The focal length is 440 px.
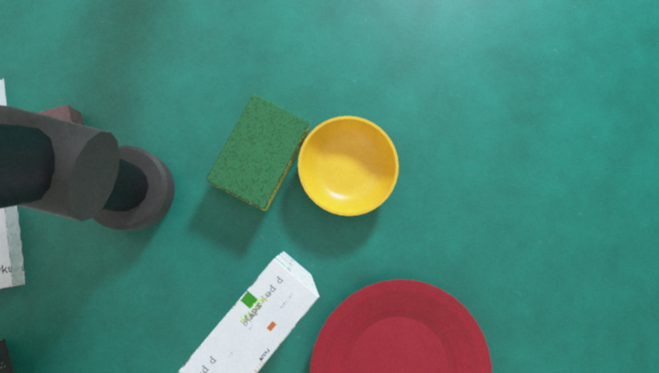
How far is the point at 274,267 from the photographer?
291 millimetres

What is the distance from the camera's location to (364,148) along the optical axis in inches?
19.59

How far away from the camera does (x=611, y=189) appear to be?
519 mm

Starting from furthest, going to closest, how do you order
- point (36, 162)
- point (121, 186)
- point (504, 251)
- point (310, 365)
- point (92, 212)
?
1. point (504, 251)
2. point (310, 365)
3. point (121, 186)
4. point (92, 212)
5. point (36, 162)

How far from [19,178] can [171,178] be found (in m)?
0.223

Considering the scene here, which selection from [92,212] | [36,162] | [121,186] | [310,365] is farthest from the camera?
[310,365]

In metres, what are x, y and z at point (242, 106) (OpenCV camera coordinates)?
(-0.100, -0.092, 0.500)

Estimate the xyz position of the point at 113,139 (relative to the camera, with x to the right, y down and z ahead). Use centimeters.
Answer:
(-15.9, -3.5, 32.2)

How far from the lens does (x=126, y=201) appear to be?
1.345 ft

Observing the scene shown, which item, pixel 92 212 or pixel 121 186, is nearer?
pixel 92 212

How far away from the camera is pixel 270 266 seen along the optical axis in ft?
0.953

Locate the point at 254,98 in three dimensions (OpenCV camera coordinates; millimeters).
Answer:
(-80, -94, 467)

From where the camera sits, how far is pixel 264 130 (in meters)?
0.464

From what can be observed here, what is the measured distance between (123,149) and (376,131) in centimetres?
26.6

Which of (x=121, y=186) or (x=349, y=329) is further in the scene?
(x=349, y=329)

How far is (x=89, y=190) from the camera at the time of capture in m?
0.308

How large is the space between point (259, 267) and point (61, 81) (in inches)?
11.94

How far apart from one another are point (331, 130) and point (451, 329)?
25.3 cm

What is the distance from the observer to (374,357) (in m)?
0.472

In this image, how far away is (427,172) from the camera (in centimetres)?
50.5

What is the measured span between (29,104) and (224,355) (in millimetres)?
386

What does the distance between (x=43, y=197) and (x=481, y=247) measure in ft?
1.385

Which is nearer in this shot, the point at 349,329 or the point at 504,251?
the point at 349,329
